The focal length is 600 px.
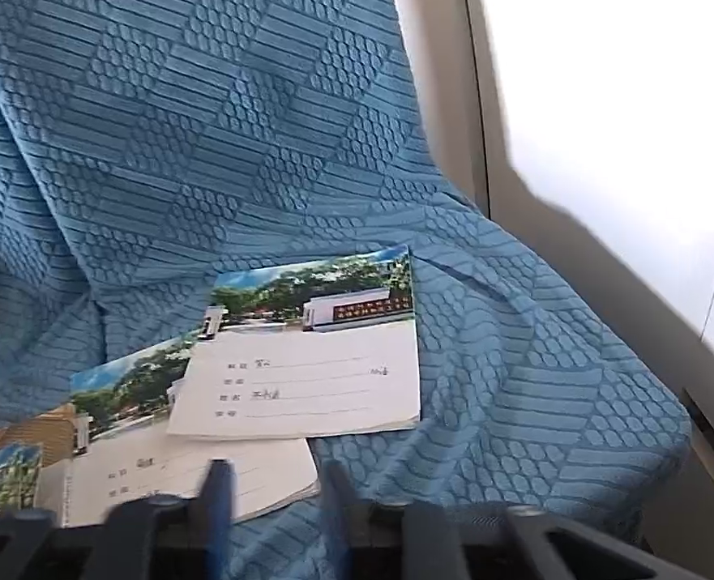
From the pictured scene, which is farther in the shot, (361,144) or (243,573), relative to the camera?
(361,144)

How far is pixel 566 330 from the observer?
0.432 m

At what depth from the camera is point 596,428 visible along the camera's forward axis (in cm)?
35.5

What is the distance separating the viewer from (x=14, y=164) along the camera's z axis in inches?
18.73

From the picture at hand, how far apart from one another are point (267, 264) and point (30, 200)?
23.8 cm

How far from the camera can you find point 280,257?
0.588 meters

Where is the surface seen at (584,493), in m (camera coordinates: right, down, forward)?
(0.137, 0.115, 0.322)

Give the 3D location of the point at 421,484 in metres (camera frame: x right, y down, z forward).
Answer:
(0.041, 0.119, 0.358)

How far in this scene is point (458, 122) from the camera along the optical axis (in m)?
0.624

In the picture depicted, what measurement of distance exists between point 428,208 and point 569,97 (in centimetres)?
17.0

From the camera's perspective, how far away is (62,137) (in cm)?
48.3

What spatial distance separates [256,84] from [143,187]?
0.467ft

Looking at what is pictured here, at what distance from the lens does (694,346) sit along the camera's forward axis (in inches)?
17.93

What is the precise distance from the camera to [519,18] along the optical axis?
474 millimetres

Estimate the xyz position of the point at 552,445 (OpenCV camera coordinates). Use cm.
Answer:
(12.5, 9.4, 35.7)

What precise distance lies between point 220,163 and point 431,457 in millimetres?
335

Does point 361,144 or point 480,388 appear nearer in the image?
point 480,388

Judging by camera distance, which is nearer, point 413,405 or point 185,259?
point 413,405

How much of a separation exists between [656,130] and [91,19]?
0.461m

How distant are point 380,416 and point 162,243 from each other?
11.21 inches

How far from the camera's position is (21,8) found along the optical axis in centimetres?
41.1
